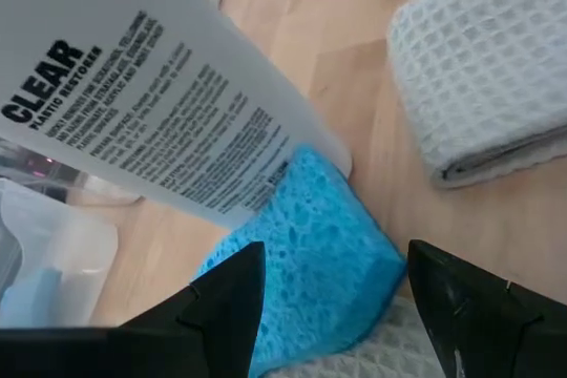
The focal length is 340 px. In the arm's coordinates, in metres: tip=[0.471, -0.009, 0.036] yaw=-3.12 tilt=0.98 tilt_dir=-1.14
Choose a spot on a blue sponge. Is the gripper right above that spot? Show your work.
Blue sponge: pixel (310, 261)
Going straight down, the gripper lands at: (346, 260)
Gap right in the picture: about -0.015 m
Gap up in the picture: about 0.002 m
Picture right, in the arm's axes = (cos(yaw), sin(yaw)) = (cos(-3.12), sin(-3.12)) = (-1.000, -0.022)
Picture up, in the arm's axes = (-sin(yaw), cos(yaw)) = (0.022, -1.000)
Move = gap right * picture right + gap up * picture up = -0.015 * (-1.000, -0.022) + 0.002 * (0.022, -1.000) = (0.015, -0.002) m
New position = tip + move = (0.471, -0.009) + (0.015, -0.002) = (0.486, -0.011) m
Distance to move = sqrt(0.015^2 + (-0.002)^2) = 0.015 m
Lined up (within 0.02 m)? 0.015 < 0.02, so yes
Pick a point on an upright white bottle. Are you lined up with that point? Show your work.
Upright white bottle: pixel (152, 116)
Going straight down, the gripper lands at: (346, 260)
Gap right in the picture: about -0.031 m
Gap up in the picture: about 0.031 m
Picture right, in the arm's axes = (cos(yaw), sin(yaw)) = (cos(-3.12), sin(-3.12)) = (-1.000, -0.022)
Picture up, in the arm's axes = (-sin(yaw), cos(yaw)) = (0.022, -1.000)
Move = gap right * picture right + gap up * picture up = -0.031 * (-1.000, -0.022) + 0.031 * (0.022, -1.000) = (0.032, -0.030) m
New position = tip + move = (0.471, -0.009) + (0.032, -0.030) = (0.503, -0.039) m
Distance to move = sqrt(0.032^2 + (-0.030)^2) = 0.044 m
Lined up (within 0.02 m)? 0.044 >= 0.02, so no
